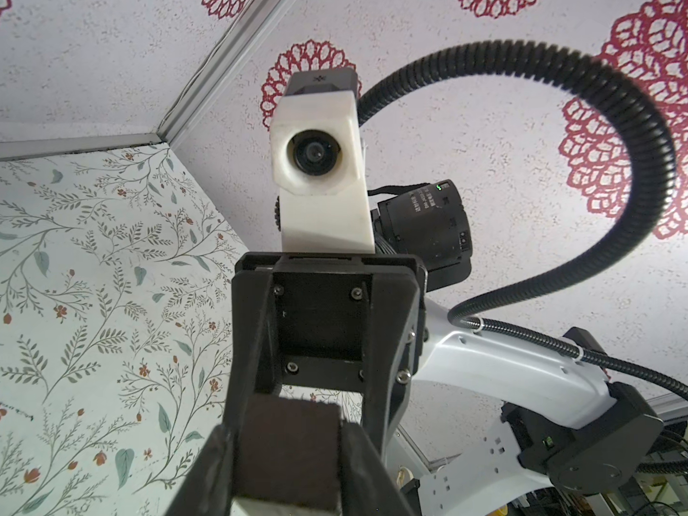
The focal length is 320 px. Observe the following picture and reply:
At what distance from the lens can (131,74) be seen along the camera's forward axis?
46.9 centimetres

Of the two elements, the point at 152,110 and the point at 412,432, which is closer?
the point at 152,110

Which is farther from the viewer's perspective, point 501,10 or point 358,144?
point 501,10

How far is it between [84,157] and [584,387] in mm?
668

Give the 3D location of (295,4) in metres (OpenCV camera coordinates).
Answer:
(-0.092, -0.436, 0.584)

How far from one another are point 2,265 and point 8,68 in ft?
0.708

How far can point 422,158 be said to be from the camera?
2.108 feet

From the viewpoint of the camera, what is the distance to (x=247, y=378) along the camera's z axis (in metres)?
0.118

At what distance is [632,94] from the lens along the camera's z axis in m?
0.118

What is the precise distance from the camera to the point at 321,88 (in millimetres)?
132

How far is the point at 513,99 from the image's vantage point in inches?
23.62

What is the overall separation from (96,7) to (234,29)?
11.19 inches

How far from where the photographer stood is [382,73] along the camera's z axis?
612mm

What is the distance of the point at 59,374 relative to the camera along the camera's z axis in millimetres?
286

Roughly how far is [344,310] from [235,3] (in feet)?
1.998

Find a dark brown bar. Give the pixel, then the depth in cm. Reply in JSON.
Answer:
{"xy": [287, 451], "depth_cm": 8.7}

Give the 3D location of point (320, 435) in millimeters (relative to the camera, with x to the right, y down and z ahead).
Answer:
(-7, 46, 90)

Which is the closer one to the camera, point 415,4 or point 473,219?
point 415,4
